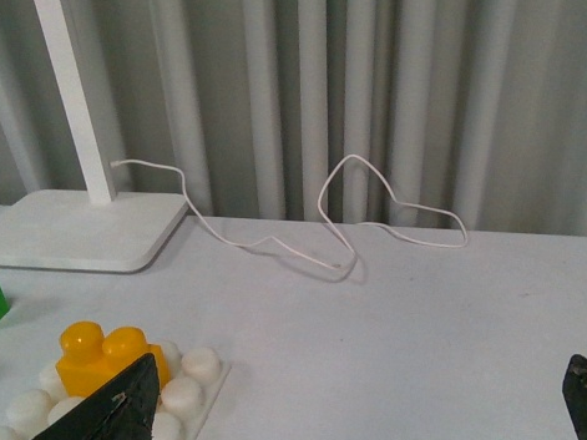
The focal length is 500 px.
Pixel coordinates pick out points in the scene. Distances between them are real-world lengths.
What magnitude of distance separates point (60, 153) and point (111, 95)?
0.14m

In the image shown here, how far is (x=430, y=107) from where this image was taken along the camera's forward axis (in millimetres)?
551

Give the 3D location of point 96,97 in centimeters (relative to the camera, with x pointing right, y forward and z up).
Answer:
(-22.4, 58.2, 13.8)

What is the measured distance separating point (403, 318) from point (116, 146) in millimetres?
408

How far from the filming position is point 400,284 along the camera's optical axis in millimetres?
468

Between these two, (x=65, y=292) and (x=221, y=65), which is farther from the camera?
(x=221, y=65)

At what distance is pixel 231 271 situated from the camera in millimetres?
499

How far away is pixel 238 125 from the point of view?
2.021 ft

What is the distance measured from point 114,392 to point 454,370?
1.085 feet

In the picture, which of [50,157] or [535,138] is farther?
[50,157]

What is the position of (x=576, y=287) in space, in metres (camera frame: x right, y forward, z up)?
(0.267, 0.453, -0.063)

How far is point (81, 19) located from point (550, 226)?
1.948 feet

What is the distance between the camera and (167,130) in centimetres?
63.3

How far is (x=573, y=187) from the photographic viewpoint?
0.57 m

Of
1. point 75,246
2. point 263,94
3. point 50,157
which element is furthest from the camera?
point 50,157

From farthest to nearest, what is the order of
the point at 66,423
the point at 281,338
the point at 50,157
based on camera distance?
the point at 50,157
the point at 281,338
the point at 66,423

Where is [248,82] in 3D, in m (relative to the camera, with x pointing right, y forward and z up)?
(-0.051, 0.588, 0.158)

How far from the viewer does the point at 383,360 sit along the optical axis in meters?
0.38

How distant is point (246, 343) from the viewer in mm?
403

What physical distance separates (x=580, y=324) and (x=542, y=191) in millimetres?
234

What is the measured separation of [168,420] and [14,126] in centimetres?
50.8

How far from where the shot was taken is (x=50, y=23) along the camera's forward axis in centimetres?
51.4

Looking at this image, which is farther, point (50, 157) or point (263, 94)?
point (50, 157)
